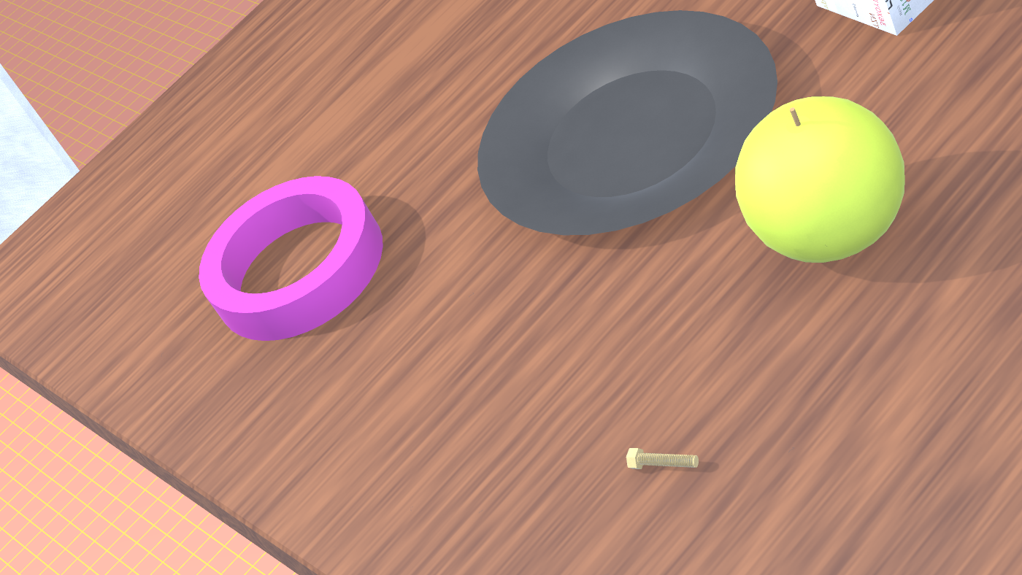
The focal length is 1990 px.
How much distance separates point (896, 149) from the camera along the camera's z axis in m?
0.954

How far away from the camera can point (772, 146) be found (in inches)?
37.27

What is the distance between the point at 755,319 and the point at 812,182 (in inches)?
3.24

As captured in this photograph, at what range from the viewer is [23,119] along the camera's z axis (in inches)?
88.77

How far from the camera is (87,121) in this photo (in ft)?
9.709

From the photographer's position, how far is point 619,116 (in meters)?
1.117

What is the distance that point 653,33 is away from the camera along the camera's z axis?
1.142 metres

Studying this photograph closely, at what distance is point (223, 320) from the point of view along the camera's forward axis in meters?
1.126

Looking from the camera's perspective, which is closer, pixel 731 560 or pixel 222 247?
pixel 731 560

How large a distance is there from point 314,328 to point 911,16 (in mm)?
368

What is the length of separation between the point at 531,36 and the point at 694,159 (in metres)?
0.185

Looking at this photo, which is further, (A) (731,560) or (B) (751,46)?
(B) (751,46)

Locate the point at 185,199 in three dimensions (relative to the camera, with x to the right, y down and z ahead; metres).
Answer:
(-0.201, -0.054, 1.229)

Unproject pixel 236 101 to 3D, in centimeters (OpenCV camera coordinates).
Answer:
(-17.6, -12.0, 128.1)

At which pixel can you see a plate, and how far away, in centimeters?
(625,122), 111.1 centimeters

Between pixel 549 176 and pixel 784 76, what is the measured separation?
0.461 feet

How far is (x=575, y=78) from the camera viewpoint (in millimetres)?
1146

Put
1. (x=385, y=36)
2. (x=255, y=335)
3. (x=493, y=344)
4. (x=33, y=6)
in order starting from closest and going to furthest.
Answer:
1. (x=493, y=344)
2. (x=255, y=335)
3. (x=385, y=36)
4. (x=33, y=6)
